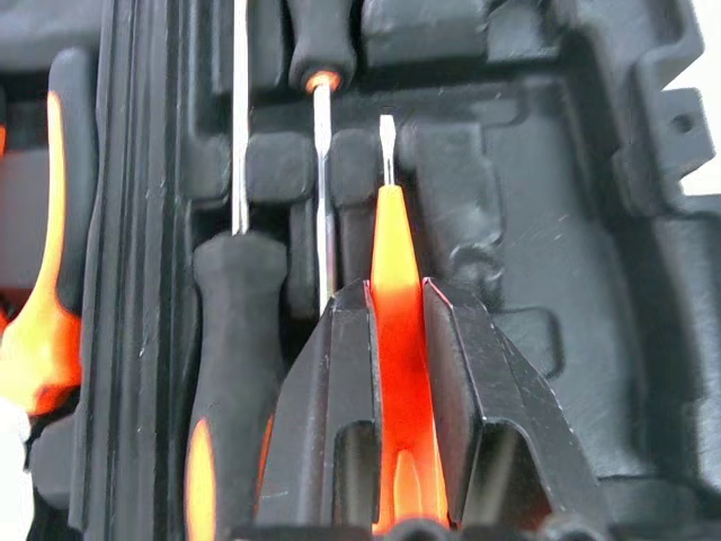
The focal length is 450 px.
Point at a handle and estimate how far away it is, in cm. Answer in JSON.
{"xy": [41, 343], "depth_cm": 11.9}
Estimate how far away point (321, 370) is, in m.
0.07
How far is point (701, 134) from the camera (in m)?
0.11
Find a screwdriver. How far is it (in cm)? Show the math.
Position in the image: (241, 269)
Edges: (196, 269), (286, 273)
Span in pixels = sqrt((286 - 196)**2 + (273 - 269)**2) = 90 px
Actual span ~ 2.4 cm
Distance from the camera = focal length * actual span / span in pixels = 450 * 2.4 / 90 = 12.0 cm
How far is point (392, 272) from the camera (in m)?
0.10
